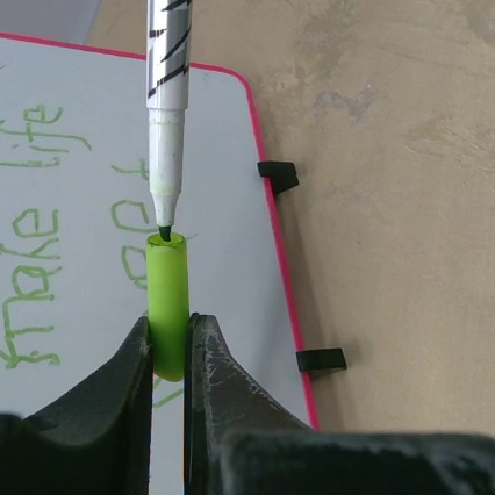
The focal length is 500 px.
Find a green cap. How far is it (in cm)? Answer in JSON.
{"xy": [167, 299], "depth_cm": 13.2}
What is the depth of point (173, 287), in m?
0.13
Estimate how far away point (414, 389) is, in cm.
30.7
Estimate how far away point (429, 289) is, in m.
0.32
